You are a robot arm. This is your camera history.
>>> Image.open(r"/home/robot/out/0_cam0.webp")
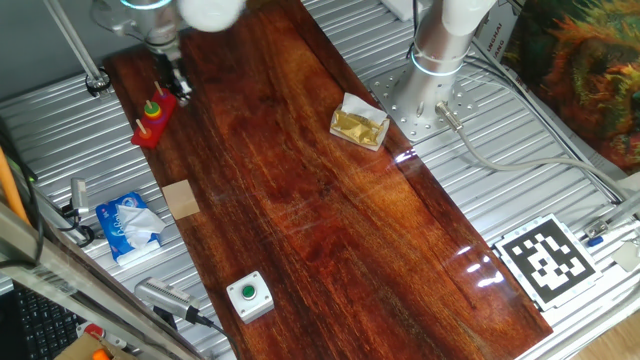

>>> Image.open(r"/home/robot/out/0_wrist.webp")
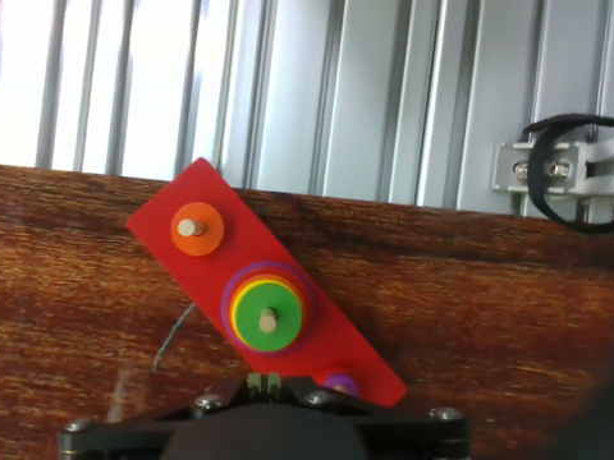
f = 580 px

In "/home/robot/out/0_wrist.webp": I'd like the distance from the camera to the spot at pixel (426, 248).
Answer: 13.7 inches.
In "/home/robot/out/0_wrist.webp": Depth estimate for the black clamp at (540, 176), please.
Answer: 12.8 inches.
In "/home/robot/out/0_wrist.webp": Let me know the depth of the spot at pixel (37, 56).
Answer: 13.0 inches.
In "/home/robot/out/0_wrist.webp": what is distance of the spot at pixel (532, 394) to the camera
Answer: 14.0 inches.
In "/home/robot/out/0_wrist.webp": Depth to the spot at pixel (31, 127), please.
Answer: 13.0 inches.
